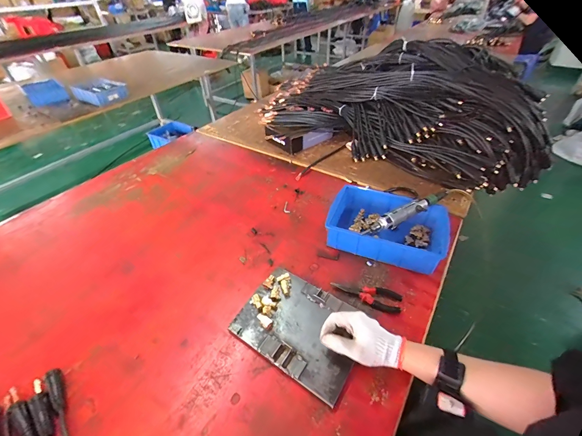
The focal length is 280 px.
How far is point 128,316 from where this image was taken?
608mm

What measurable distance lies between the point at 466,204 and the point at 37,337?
1.159 meters

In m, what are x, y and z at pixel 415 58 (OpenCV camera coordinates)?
(0.536, -0.692, 1.189)

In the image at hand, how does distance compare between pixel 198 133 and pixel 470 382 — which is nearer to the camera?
pixel 470 382

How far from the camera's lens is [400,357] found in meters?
0.484

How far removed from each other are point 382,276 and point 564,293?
5.181 feet

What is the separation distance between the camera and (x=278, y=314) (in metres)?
0.600

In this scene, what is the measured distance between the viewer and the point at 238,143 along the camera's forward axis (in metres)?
1.257

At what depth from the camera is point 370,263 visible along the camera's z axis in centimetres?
70.9

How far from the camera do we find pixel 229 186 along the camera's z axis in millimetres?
980

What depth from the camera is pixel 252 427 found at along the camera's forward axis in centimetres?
46.7

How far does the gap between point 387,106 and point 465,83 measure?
0.875ft

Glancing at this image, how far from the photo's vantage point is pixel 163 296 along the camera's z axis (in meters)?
0.656

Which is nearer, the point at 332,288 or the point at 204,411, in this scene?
the point at 204,411

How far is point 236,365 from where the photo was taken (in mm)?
542

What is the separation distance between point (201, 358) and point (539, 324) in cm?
153.2

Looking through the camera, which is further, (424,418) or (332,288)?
(332,288)

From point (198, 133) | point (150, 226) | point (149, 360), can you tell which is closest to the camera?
point (149, 360)

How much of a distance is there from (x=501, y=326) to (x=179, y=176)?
1.588 m

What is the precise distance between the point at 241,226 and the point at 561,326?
154.9cm

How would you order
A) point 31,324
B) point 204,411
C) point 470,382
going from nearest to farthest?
1. point 470,382
2. point 204,411
3. point 31,324

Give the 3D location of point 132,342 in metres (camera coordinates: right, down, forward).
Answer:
(-0.327, 0.257, 0.568)

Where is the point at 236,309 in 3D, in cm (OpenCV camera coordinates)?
(-12.6, 21.0, 63.2)
